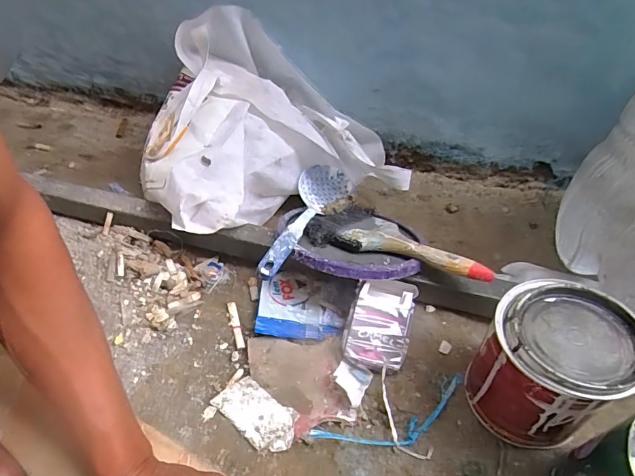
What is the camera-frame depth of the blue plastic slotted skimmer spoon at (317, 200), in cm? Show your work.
Opposite edges: (348, 177), (257, 269)
True size across the view ≈ 16.1 cm
Apparent size = sqrt((348 - 257)^2 + (269 - 177)^2) = 129 px
Focal length ≈ 420 px
Depth = focal length * true size / apparent size = 420 * 16.1 / 129 = 52.4 cm
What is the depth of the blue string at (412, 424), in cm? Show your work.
Opposite edges: (307, 436), (461, 378)
True size across the view ≈ 16.1 cm
Apparent size = sqrt((461 - 307)^2 + (436 - 378)^2) = 165 px
Depth = focal length * true size / apparent size = 420 * 16.1 / 165 = 41.0 cm
